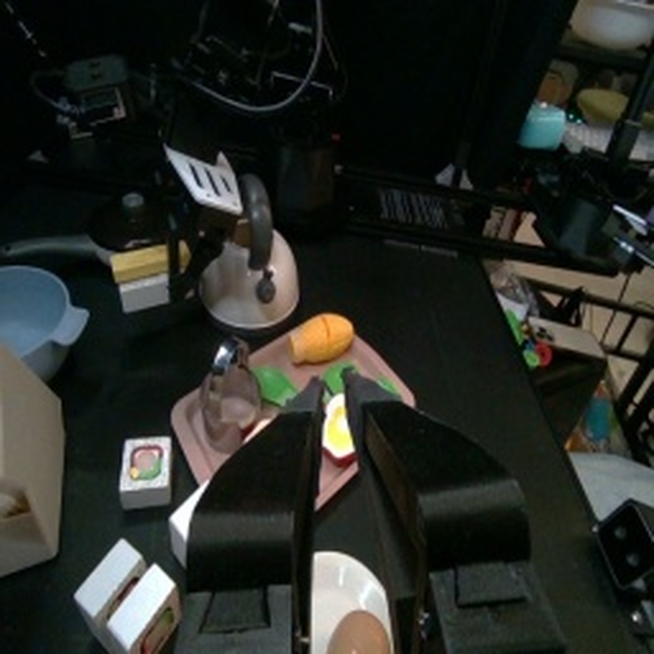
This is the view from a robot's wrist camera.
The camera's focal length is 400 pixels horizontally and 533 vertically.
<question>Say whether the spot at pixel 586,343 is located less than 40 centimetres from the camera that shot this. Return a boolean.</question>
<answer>false</answer>
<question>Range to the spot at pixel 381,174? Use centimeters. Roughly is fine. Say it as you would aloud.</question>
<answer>seventy-two centimetres</answer>
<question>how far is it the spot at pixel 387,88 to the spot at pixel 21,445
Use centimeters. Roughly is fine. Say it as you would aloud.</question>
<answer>sixty-five centimetres</answer>
